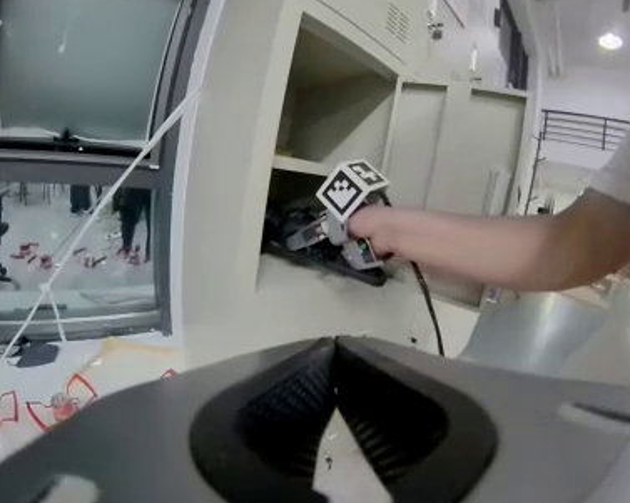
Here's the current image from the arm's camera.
### Pick the nearer of the umbrella at (284, 223) and point (248, 301).
From the camera's viewpoint, the closer of the umbrella at (284, 223) and point (248, 301) is point (248, 301).

### Camera-to-point (363, 325) range?
Measured from the camera, point (363, 325) is 614mm away.

### Depth estimate for point (161, 174), please.
Measured from the camera, point (161, 174) is 784mm away.

### What distance separates point (244, 323) from the camera?
Point (244, 323) lies at roughly 387mm from the camera.

